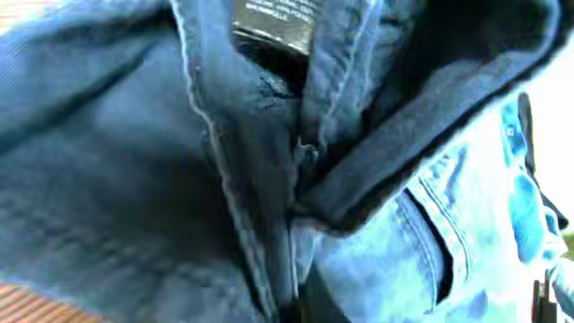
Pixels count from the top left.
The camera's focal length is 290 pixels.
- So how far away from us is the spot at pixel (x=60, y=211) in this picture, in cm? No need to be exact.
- About 8 cm
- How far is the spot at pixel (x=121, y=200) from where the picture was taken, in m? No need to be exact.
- About 0.09 m
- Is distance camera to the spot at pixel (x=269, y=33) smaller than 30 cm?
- Yes
